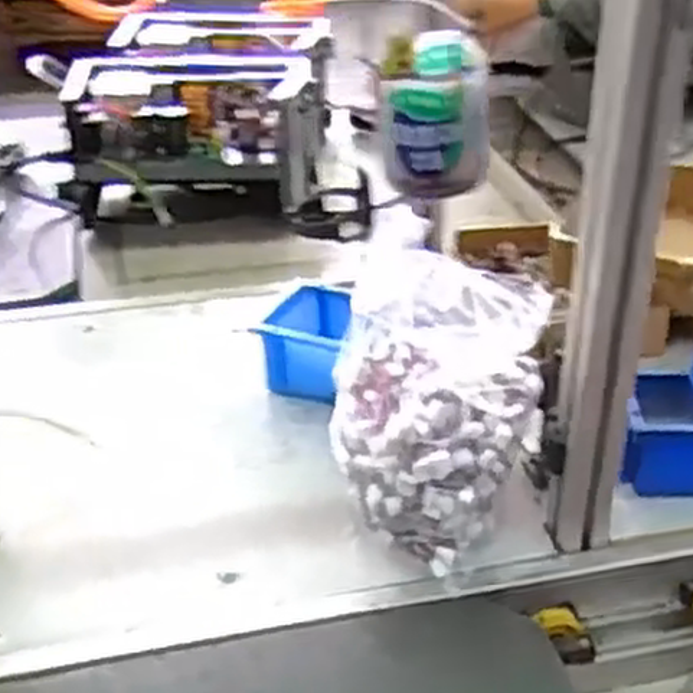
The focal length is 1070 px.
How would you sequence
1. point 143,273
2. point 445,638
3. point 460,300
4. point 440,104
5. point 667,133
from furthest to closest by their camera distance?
point 143,273 > point 460,300 > point 445,638 > point 667,133 > point 440,104

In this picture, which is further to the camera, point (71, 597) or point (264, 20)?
point (264, 20)

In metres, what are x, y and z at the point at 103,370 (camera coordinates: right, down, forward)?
(-0.233, 0.026, 1.054)

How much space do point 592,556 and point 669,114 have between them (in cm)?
34.0

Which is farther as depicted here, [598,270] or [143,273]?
[143,273]

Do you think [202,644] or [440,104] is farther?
[202,644]

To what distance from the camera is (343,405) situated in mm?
833

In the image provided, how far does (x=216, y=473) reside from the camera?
0.913 meters

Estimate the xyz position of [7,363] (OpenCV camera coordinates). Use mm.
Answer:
(-314, 18, 1030)

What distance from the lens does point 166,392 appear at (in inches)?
40.59

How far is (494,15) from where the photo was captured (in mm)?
1718

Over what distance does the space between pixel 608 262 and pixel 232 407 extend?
0.436 metres

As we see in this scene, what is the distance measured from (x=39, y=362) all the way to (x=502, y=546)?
1.608 ft

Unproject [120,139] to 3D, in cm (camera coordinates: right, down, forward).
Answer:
(-26.2, -23.9, 131.3)

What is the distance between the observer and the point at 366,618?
764 millimetres

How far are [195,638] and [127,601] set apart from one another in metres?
0.067

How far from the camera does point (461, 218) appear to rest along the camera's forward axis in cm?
131.6

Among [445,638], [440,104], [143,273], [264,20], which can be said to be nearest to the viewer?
[440,104]

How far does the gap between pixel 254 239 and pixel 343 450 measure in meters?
0.615

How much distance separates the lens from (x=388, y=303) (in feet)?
2.775

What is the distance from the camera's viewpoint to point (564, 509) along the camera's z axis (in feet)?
2.658

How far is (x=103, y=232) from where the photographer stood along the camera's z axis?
1.347m

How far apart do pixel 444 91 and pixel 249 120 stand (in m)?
0.850
